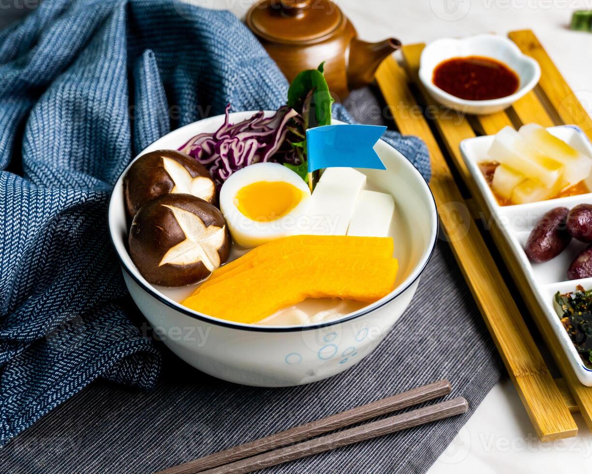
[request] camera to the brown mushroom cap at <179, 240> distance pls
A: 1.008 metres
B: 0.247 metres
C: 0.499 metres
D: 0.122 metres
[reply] C
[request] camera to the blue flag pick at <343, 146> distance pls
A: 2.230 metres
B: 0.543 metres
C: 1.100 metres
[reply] B
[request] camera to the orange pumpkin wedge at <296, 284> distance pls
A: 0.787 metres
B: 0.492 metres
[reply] B
